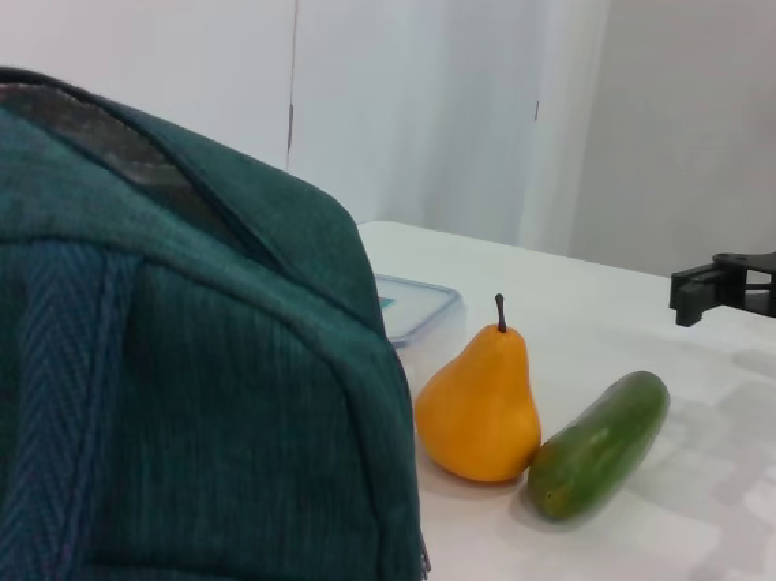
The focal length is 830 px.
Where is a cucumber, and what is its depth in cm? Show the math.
Location: (580, 468)
Opposite edges: (577, 419), (627, 476)
Size in pixels = sqrt((627 - 577)**2 + (476 - 419)**2) = 76 px
Actual size ~ 3.7 cm
Distance from the camera = focal length * actual size / size in pixels = 830 * 3.7 / 76 = 40.4 cm
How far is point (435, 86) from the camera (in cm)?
105.9
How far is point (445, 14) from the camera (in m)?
1.040
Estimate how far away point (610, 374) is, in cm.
58.9
